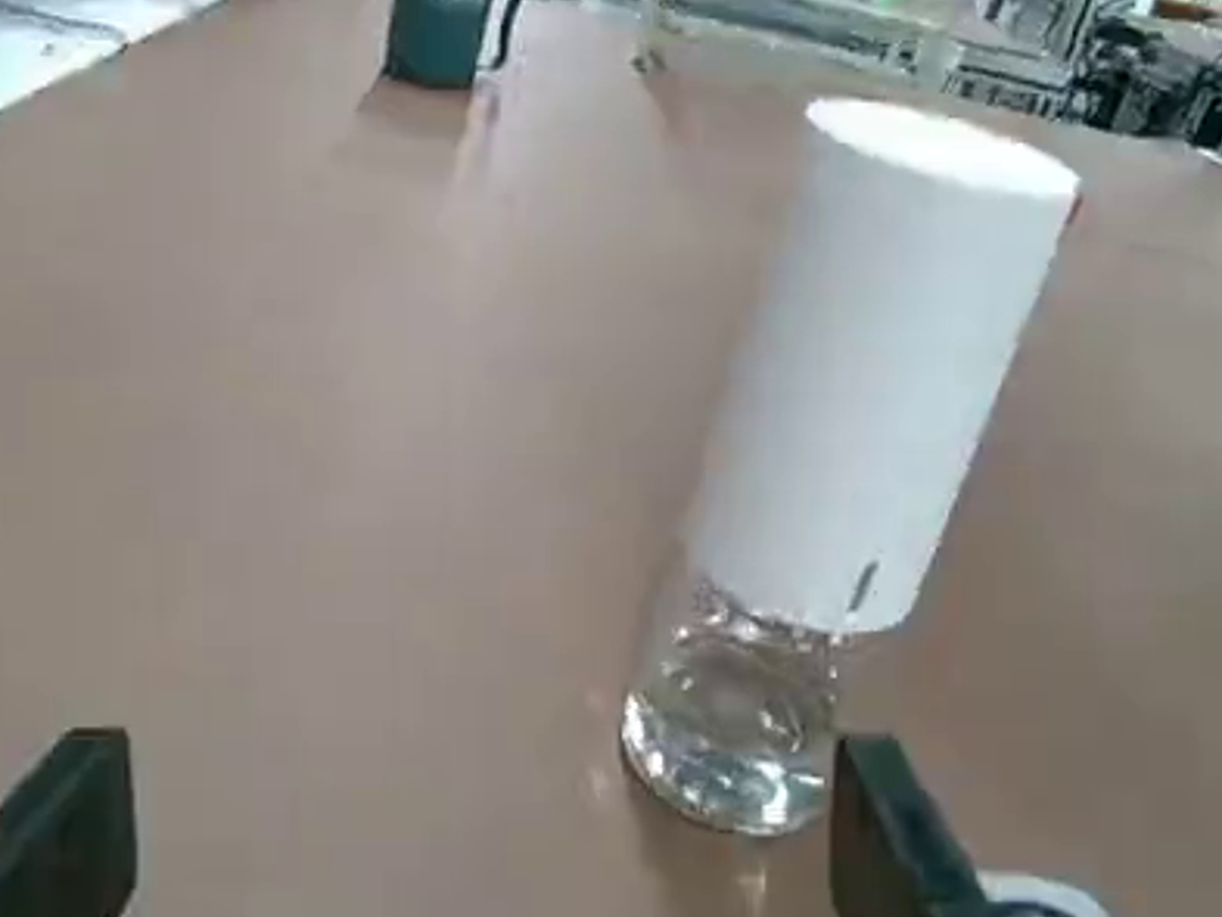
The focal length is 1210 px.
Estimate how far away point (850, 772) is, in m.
0.129
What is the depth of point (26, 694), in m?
0.311
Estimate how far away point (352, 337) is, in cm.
54.1
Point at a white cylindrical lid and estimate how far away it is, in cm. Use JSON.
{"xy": [928, 225], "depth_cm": 24.2}
